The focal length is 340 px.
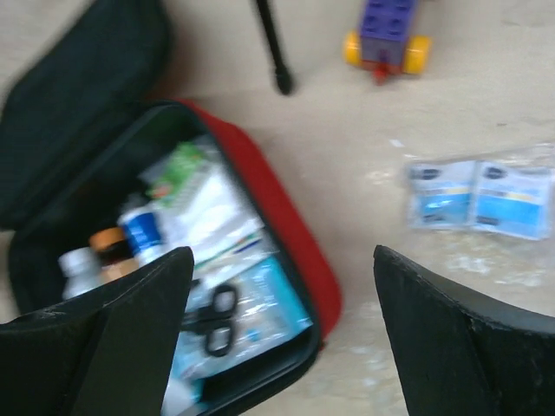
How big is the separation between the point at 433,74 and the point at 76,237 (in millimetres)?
365

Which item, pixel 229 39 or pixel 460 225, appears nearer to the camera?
pixel 460 225

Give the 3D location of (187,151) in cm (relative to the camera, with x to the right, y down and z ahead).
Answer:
(-8.4, -5.4, 29.6)

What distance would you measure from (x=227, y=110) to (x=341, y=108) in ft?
0.367

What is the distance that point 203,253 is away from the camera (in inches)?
11.54

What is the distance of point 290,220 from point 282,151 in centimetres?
7.6

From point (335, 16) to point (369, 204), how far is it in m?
0.169

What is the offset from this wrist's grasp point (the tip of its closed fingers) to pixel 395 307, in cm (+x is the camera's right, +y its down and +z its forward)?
(4.1, 1.5, -2.9)

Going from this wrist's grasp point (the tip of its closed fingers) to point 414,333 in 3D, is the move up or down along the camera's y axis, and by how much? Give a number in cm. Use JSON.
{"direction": "down", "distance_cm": 1.8}

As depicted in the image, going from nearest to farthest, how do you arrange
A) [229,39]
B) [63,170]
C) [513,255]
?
[513,255], [63,170], [229,39]

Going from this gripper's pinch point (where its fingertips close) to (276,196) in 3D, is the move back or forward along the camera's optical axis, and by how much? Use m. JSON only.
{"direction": "forward", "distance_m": 0.125}

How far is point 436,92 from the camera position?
0.269 meters

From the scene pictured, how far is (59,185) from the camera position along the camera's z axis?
291 mm

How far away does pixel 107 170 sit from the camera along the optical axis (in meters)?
0.281

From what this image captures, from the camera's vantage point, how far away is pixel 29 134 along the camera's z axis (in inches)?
12.68

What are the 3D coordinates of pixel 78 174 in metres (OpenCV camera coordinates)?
(-0.172, -0.032, 0.283)

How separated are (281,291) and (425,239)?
12.4 centimetres

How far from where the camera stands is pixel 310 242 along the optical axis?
0.933 ft

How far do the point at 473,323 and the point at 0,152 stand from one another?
1.422 feet

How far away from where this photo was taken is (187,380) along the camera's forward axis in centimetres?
30.3

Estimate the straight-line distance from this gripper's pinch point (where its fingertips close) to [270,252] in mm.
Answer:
145

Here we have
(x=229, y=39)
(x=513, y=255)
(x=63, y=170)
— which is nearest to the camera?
(x=513, y=255)

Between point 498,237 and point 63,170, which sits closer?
point 498,237

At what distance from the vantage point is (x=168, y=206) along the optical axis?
0.298m

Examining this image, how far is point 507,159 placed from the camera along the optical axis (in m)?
0.252

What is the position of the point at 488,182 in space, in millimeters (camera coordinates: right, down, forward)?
(147, -22, 243)
